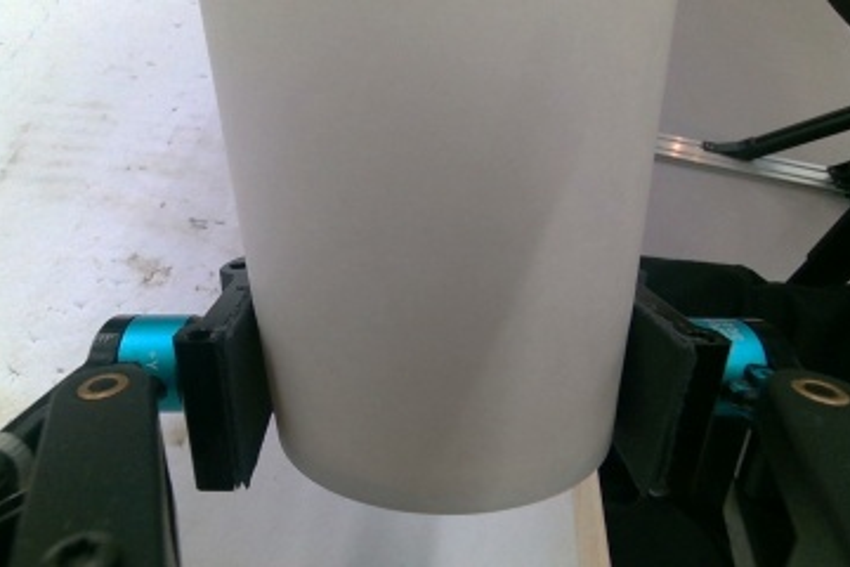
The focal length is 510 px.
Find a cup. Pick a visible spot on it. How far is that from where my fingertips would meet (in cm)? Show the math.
Where the fingertips would meet: pixel (424, 317), depth ~ 11.4 cm
Cup: pixel (435, 237), depth ~ 5.9 cm
Ahead = object depth - fingertip depth = 5.9 - 11.4 = -5.5 cm
Right of the fingertips ~ -0.3 cm
Down from the fingertips ~ -1.3 cm
Total distance = sqrt(ahead**2 + right**2 + down**2) = sqrt((-5.5)**2 + (-0.3)**2 + (-1.3)**2) = 5.7 cm
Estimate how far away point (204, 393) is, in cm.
7.1
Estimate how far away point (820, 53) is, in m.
1.539
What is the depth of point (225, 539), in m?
0.164
